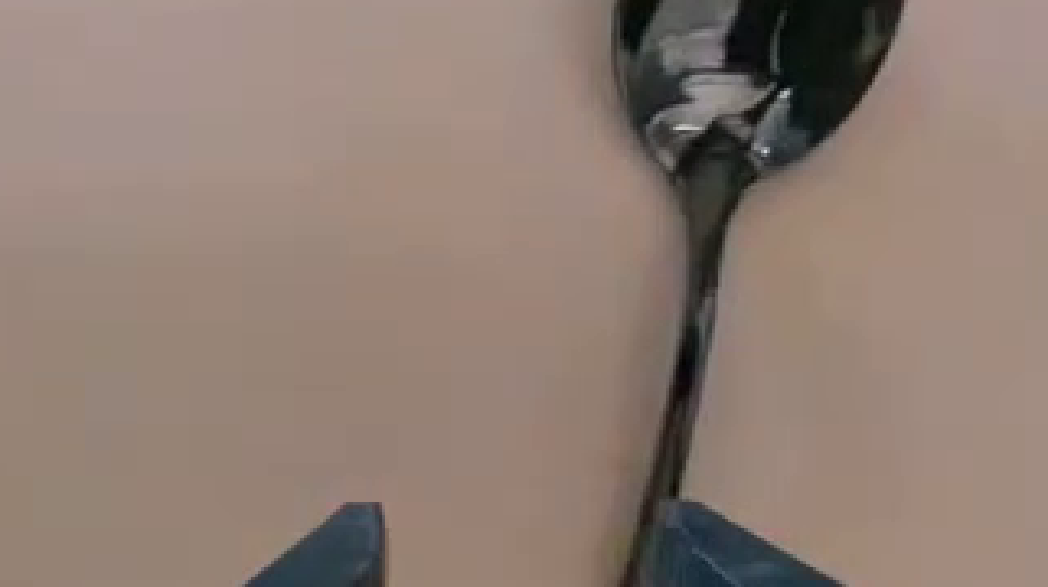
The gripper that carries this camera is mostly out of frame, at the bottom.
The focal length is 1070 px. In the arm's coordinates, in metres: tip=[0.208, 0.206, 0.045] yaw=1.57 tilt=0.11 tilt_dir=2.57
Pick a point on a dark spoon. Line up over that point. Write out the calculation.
Dark spoon: at (713, 288)
Where the gripper would land: (489, 386)
Error right in the image: about 0.035 m
Error up in the image: about 0.016 m
Image right, in the arm's axes = (cos(yaw), sin(yaw)) = (cos(1.57), sin(1.57)) = (0.001, 1.000)
Image up, in the arm's axes = (-sin(yaw), cos(yaw)) = (-1.000, 0.001)
Move = error right * image right + error up * image up = 0.035 * (0.001, 1.000) + 0.016 * (-1.000, 0.001) = (-0.016, 0.035) m
Goal = tip + move = (0.208, 0.206) + (-0.016, 0.035) = (0.192, 0.241) m
Distance to move = sqrt((-0.016)^2 + 0.035^2) = 0.038 m
Lined up before moving (within 0.02 m)? 0.038 >= 0.02, so no
